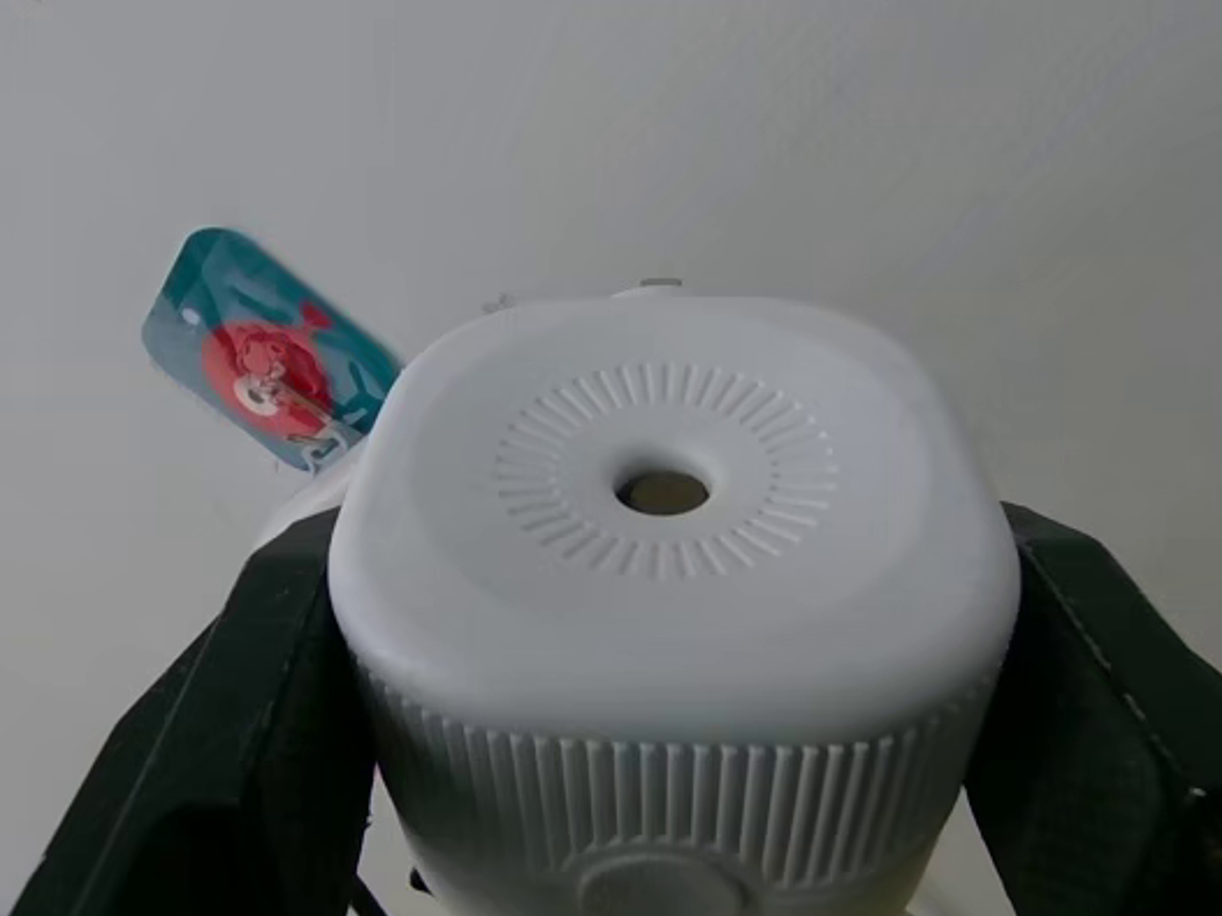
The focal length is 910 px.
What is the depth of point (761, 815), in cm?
6.6
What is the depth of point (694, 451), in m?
0.081
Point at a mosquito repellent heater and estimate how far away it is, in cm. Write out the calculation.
Location: (673, 560)
Edges: (336, 616), (1003, 651)
Apparent size = sqrt((1003 - 336)^2 + (651 - 616)^2) = 668 px
Physical size: about 5.0 cm
Distance = focal length * physical size / apparent size = 910 * 5.0 / 668 = 6.8 cm
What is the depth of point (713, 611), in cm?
6.6
